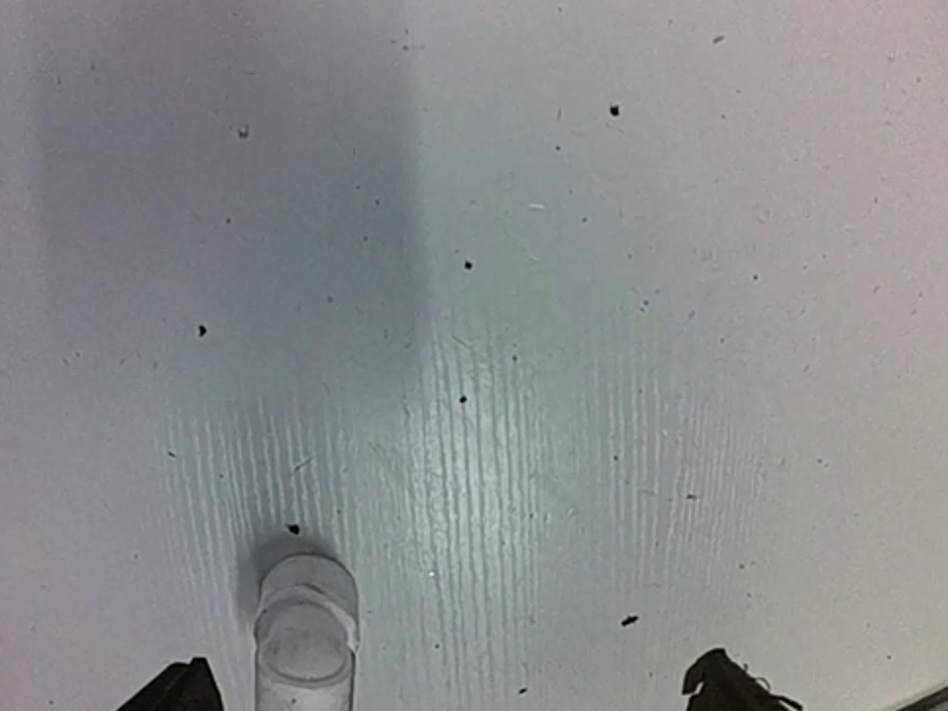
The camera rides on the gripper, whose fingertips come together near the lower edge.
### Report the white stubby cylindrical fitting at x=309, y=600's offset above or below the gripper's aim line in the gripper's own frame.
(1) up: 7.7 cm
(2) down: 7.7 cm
2

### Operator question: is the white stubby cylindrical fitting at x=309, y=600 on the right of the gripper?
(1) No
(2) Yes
1

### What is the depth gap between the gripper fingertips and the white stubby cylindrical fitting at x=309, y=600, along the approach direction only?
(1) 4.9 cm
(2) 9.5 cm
2

